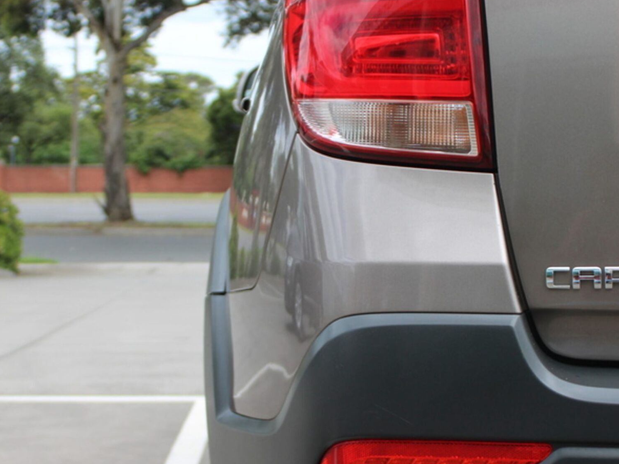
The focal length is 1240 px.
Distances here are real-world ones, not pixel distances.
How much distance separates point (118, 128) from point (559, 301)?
92.3 ft

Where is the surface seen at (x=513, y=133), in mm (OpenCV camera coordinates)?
(269, -129, 1626)

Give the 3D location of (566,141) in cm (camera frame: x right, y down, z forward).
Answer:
(34, -12, 162)

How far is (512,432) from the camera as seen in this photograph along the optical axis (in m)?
1.54

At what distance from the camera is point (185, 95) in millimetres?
78156

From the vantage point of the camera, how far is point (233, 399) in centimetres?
195

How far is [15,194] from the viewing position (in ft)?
200

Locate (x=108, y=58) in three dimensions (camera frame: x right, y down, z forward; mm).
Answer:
(-4534, -3912, 28465)

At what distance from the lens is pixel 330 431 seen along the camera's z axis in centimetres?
160

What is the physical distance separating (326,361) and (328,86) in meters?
0.38

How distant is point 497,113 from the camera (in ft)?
5.35

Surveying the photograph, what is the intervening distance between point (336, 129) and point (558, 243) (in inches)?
13.4

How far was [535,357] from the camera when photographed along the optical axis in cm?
157

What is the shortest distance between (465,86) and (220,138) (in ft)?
197

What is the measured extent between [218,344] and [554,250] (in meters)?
0.77

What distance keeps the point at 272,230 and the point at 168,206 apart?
43699mm

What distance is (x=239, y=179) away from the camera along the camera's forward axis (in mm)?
2295

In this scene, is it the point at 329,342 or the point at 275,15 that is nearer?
the point at 329,342

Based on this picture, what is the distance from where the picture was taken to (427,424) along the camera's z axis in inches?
61.6

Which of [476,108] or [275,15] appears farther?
[275,15]
